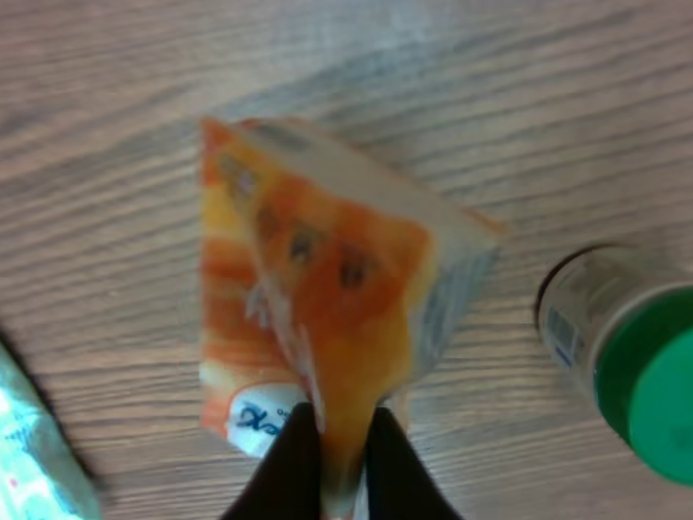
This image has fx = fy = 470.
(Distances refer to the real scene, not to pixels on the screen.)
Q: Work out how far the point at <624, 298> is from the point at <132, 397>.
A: 239 millimetres
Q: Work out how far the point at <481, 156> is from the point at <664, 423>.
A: 126 millimetres
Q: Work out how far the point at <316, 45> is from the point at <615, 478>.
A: 278 millimetres
